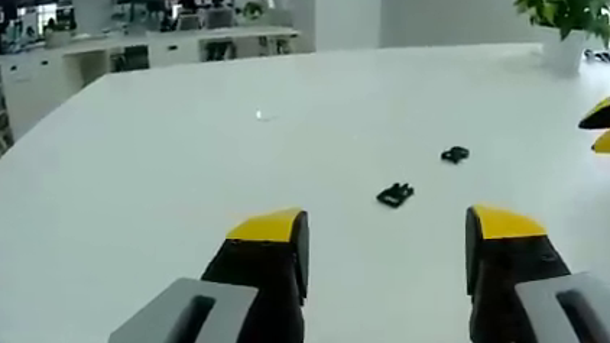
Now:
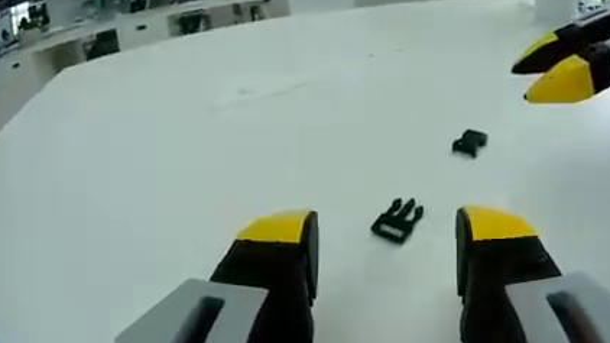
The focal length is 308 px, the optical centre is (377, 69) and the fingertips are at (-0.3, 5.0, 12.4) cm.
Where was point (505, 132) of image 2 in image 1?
[492, 152]
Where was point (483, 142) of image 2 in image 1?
[465, 155]
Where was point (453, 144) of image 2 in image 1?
[441, 154]
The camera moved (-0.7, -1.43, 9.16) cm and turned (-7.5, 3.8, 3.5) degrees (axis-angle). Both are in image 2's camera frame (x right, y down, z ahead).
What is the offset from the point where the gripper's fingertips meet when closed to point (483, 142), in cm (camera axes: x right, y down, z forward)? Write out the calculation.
In image 1: (465, 155)
Lens distortion: small
Without the rotation = (465, 155) rotated by (7.5, -3.8, -3.5) degrees = (445, 107)
Disparity in x = 445 - 483 = -38 px
Pixels from centre = 445 - 377 = 68 px
Depth = (focal length * move right - pixels from centre * move ahead) / disparity = (308 * (-0.7) - 68 * 9.16) / (-38) = (-215.6 - 622.88) / (-38) = -838.48 / (-38) = 22.1 cm
Right of the camera: about 8.1 cm
Down from the camera: about 5.6 cm
Offset = (right, down, depth) - fingertips = (8.1, 5.6, 22.1) - (-0.3, 5.0, 12.4) = (8.4, 0.6, 9.7) cm
Is that point where the fingertips would close? no
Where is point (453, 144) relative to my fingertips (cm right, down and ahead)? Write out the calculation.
In image 1: (441, 154)
Lens distortion: small
Without the rotation = (441, 154) rotated by (7.5, -3.8, -3.5) degrees = (422, 108)
Disparity in y = 108 - 144 = -36 px
Pixels from centre = 108 - 69 = 39 px
Depth = (focal length * move down - pixels from centre * move ahead) / disparity = (308 * (-1.43) - 39 * 9.16) / (-36) = (-440.44 - 357.24) / (-36) = -797.68 / (-36) = 22.2 cm
Right of the camera: about 5.7 cm
Down from the camera: about 5.5 cm
Offset = (right, down, depth) - fingertips = (5.7, 5.5, 22.2) - (-0.3, 5.0, 12.4) = (6.0, 0.5, 9.8) cm
Is that point where the fingertips would close? no
